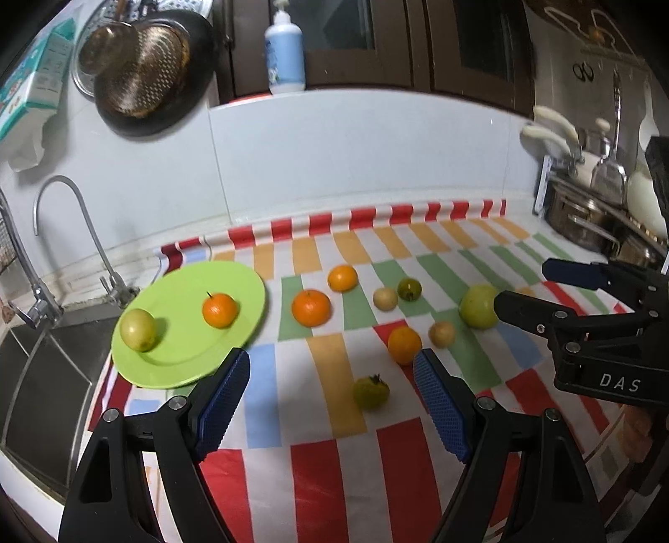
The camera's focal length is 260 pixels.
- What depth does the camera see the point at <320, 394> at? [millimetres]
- approx. 206 mm
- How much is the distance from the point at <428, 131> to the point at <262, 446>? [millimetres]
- approx. 510 mm
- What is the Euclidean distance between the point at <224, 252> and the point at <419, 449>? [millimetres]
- approx. 408 mm
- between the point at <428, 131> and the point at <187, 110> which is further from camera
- the point at <428, 131>
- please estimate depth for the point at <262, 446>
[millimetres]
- approx. 168 mm
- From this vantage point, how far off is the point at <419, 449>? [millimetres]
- approx. 157 mm
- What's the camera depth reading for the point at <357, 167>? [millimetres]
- approx. 406 mm
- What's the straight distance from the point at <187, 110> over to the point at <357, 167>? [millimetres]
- approx. 300 mm
